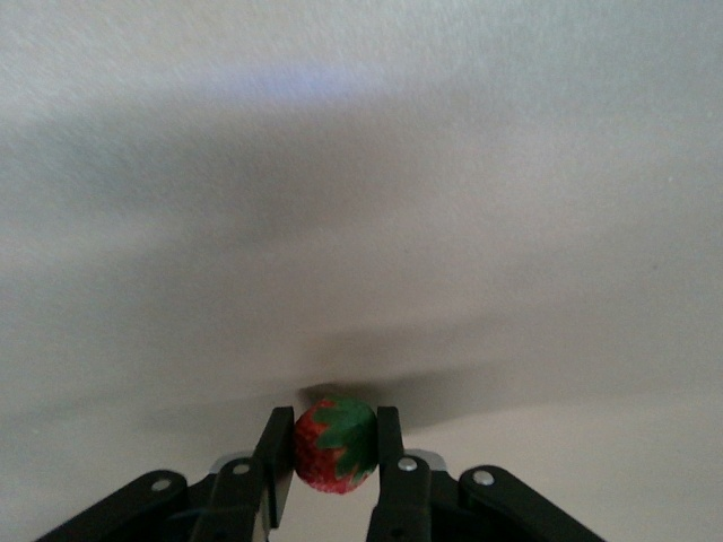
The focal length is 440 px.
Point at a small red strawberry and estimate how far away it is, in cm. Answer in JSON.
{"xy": [334, 445], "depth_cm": 13.7}
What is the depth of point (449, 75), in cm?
11.5
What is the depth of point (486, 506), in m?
0.100
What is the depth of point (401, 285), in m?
0.142
